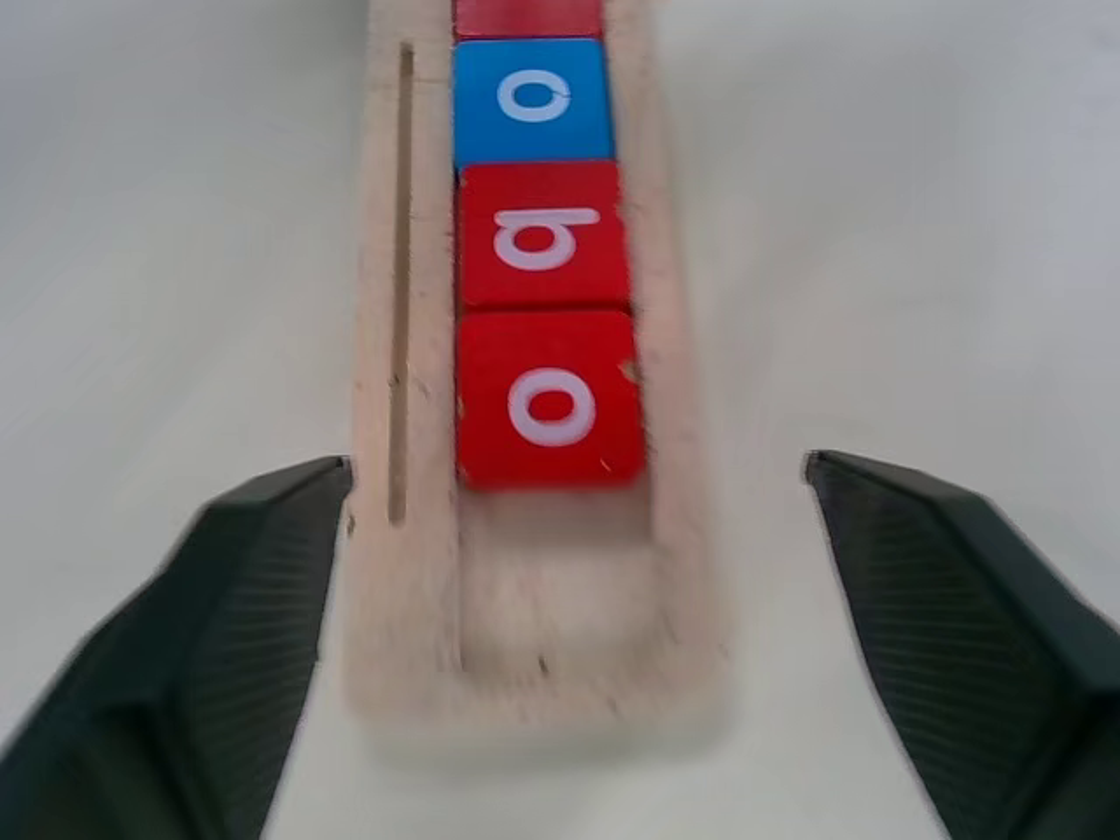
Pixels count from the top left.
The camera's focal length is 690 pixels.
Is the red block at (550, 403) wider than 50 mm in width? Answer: No.
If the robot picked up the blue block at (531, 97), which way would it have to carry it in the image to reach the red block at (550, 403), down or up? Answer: down
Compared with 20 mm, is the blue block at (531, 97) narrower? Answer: No.
